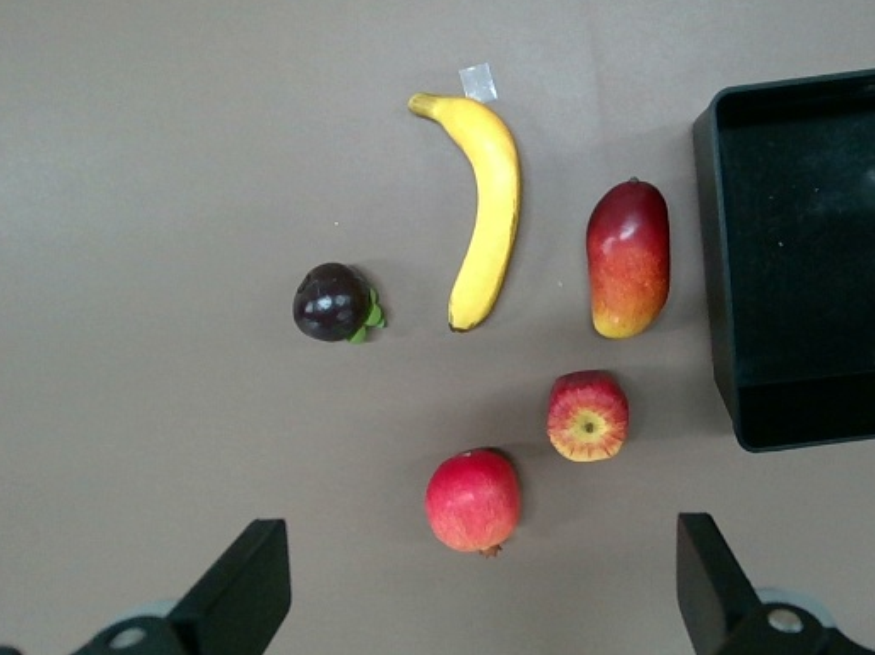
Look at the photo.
Seen from the camera, would moving leftward make the gripper's sideways miss of the apple at (588,406) worse? Yes
Which direction should a lid resting on the banana at (476,129) be shifted in the image to cover the fruit at (627,224) instead, right or left? Right
If the photo were rotated 180 degrees, would the banana at (476,129) be to the right or left of the fruit at (627,224)? Right
Would the right arm have the shorter reach to the apple at (588,406), if arms stood at the photo's left and right edges? Yes
To crop the apple at (588,406) out of the photo while keeping the fruit at (627,224), which edge should you trim from: bottom or top? Bottom
